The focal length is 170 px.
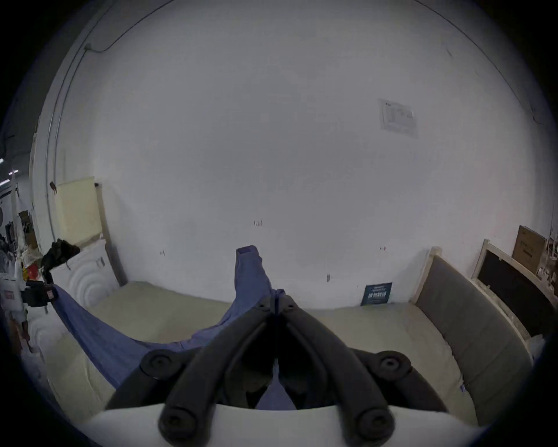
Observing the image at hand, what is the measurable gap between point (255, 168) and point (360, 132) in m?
0.480

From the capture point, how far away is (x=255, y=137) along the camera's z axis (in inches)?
24.74

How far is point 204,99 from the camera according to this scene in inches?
23.15

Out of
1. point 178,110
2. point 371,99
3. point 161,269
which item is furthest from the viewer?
point 161,269

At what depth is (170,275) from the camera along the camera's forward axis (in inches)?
34.93

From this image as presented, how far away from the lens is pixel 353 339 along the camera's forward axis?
56.9 cm

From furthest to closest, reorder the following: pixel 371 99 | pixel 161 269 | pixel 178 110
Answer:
pixel 161 269 > pixel 178 110 > pixel 371 99

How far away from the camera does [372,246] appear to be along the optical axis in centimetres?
70.7

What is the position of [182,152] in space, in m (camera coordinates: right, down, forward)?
(-0.474, -0.349, 0.671)

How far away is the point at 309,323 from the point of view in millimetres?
71

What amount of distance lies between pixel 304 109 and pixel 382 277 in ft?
2.940

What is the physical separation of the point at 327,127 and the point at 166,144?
78.7cm

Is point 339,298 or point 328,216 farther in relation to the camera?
point 339,298

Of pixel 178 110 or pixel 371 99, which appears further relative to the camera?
pixel 178 110

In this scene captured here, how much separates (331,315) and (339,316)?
41mm

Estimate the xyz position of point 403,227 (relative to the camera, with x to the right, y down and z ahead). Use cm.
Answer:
(61.2, 1.8, 66.6)

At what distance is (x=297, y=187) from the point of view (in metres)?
0.672

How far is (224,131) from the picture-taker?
24.79 inches

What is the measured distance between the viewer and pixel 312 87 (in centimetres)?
54.0

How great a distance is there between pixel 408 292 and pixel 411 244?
334 millimetres

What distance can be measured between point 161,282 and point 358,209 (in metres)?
1.288

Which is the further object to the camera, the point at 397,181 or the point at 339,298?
the point at 339,298

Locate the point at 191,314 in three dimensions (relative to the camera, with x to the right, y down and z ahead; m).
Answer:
(-0.475, 0.488, 0.724)
